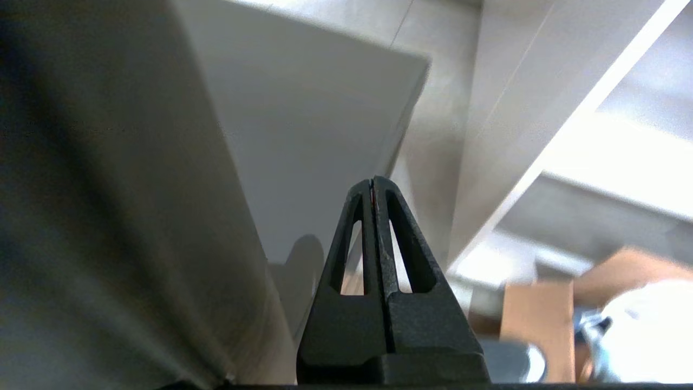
### Range to the spot at <615, 265> in centimetres?
59.3

### Hey, which is nearer the camera, the spot at <651, 219> or the spot at <550, 334>?
spot at <550, 334>

### Of the two, the spot at <584, 287> and the spot at <671, 287>, which is closest to the camera?
spot at <671, 287>

### If I drew a straight line from the spot at <651, 219> to the spot at <490, 199>, how long would it be in centimetres?
54.9

### Estimate the camera's range to the spot at <548, 286>. Answer in centimetres.
67.3

### Using depth, how far is the spot at <548, 286> from the spot at <671, 287> in centimetres?
17.8

